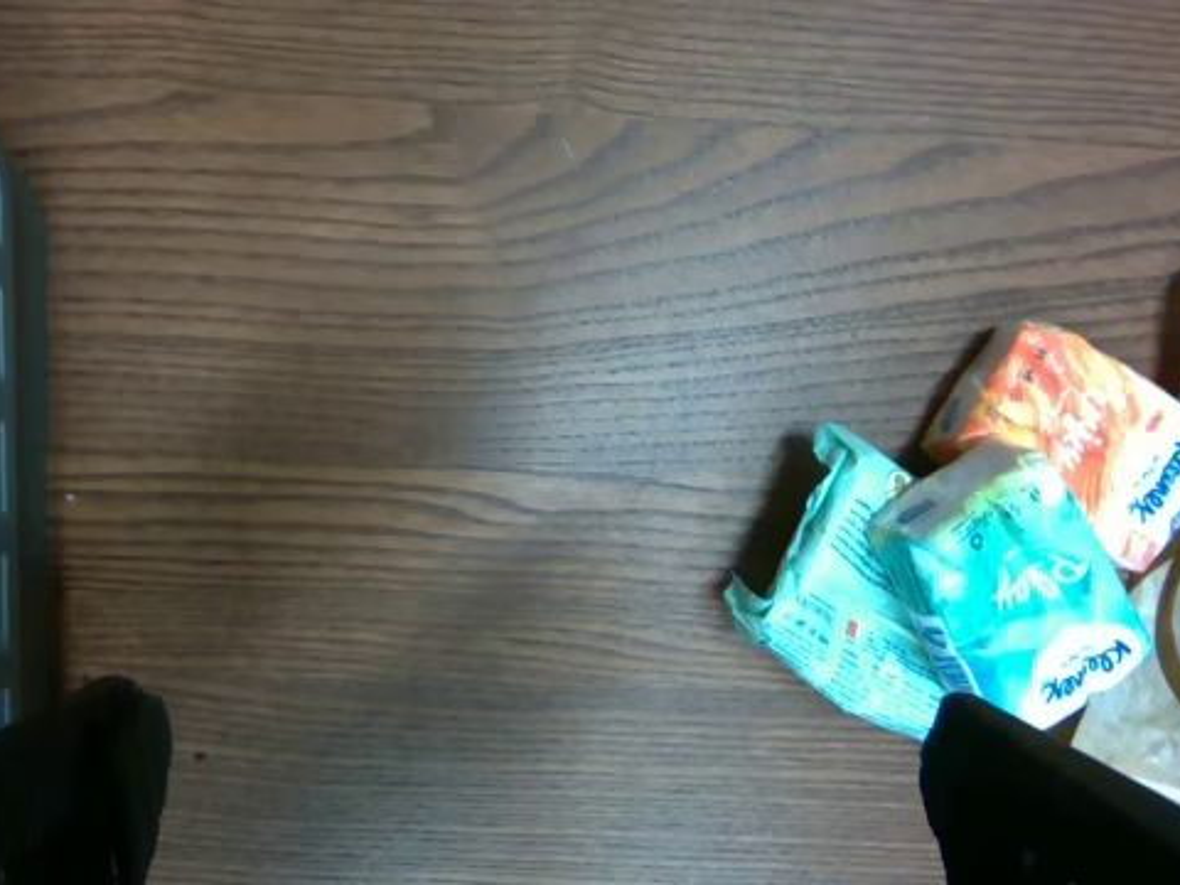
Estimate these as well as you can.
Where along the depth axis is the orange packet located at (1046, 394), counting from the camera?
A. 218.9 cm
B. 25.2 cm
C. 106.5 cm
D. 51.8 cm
B.

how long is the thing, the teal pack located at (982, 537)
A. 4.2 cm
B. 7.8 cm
B.

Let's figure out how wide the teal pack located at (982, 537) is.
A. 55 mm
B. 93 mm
A.

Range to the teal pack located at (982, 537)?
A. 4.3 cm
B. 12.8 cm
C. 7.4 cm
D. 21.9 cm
D.

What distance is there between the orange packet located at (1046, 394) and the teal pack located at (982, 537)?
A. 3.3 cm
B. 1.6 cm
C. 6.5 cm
C.

